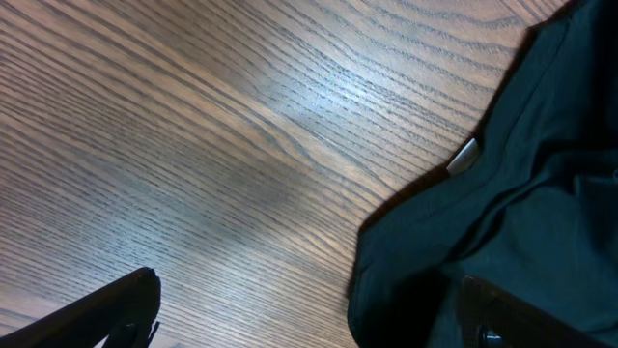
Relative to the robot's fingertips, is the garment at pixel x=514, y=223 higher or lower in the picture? higher
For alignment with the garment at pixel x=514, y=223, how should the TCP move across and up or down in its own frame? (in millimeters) 145 mm to the right, 57 mm down
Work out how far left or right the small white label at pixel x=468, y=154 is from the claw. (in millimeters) 103 mm to the right
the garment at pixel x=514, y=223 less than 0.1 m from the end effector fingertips nope
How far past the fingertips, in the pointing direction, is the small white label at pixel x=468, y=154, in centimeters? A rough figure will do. 12 cm
